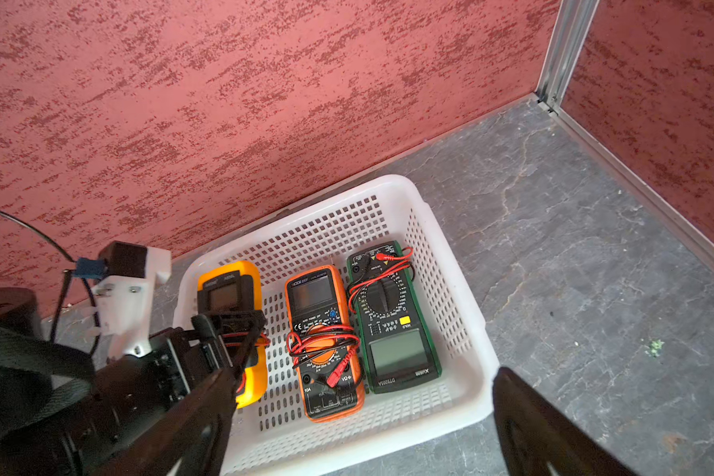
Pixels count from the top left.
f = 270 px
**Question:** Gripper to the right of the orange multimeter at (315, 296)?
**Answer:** yep

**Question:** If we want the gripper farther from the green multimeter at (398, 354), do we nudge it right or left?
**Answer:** left

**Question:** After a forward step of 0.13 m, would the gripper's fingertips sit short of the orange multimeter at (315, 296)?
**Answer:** yep

